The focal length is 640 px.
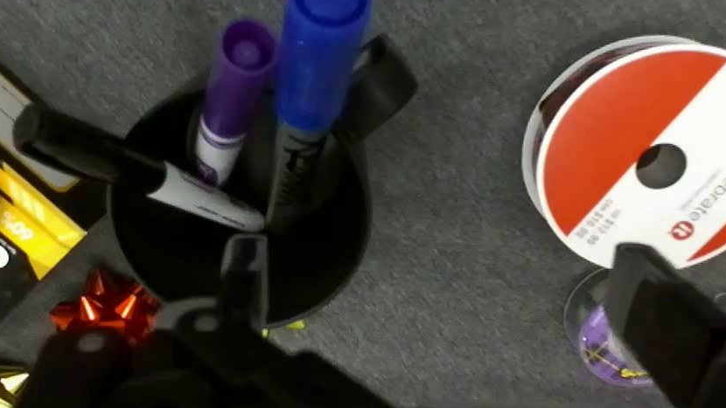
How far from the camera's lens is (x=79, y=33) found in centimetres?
27.8

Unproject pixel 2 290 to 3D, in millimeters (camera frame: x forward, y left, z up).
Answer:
(259, 150, -36)

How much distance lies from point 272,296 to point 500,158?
0.131 m

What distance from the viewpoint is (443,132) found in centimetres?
29.2

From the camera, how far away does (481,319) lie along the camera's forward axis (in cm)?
32.9

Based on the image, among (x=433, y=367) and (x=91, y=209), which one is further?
(x=433, y=367)

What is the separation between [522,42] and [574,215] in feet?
0.253

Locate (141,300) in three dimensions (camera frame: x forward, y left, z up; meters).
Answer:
(0.307, 0.108, -0.047)

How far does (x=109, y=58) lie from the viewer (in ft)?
0.926

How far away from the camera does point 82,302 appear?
0.985 ft

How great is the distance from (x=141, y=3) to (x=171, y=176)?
11.9 cm

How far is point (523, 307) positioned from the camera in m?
0.326

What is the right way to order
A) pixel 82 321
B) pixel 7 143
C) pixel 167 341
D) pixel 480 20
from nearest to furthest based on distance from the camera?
1. pixel 167 341
2. pixel 7 143
3. pixel 480 20
4. pixel 82 321

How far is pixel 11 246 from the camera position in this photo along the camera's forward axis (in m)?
0.251

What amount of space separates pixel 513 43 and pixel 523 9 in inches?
0.56

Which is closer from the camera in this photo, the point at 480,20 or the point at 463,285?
the point at 480,20

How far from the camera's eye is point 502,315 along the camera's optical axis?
32.8 centimetres
